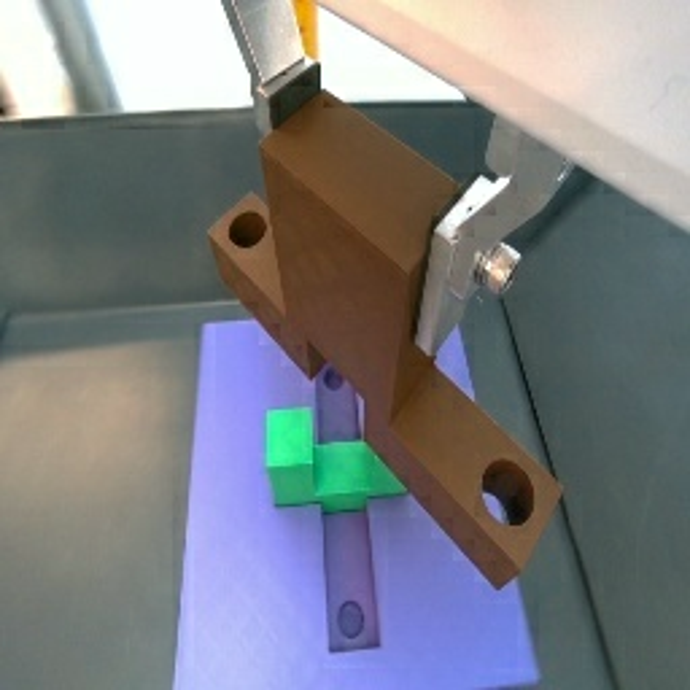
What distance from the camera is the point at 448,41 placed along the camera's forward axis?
72 millimetres

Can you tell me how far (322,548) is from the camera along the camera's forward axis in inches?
11.60

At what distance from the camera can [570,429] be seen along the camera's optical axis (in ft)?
1.211

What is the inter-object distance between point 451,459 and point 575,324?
0.292 meters

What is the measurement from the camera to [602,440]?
34.7 centimetres

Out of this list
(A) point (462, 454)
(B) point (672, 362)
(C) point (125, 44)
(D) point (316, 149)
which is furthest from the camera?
(C) point (125, 44)

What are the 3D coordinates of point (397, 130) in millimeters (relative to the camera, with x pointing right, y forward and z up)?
(55, 380, 146)

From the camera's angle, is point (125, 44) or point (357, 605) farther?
point (125, 44)

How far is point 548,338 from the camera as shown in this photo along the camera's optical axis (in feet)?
1.329

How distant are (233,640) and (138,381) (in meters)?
0.221

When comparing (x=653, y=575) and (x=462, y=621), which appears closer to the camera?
(x=462, y=621)

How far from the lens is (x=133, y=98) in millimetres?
445

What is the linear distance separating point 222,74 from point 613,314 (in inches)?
16.91

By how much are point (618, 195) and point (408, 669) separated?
1.166 ft

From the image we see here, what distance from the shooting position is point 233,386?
348 mm

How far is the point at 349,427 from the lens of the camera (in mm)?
360

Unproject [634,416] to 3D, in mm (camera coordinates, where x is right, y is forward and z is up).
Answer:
(238, 333, -43)

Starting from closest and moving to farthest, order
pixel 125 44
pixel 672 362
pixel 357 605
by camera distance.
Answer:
pixel 357 605 < pixel 672 362 < pixel 125 44

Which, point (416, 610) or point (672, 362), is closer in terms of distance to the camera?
point (416, 610)

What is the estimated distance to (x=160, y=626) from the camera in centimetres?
31.7

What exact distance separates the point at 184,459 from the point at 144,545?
61mm

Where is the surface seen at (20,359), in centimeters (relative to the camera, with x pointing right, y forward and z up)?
(-31.5, 41.4, -1.1)

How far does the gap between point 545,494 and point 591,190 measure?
34.0 cm
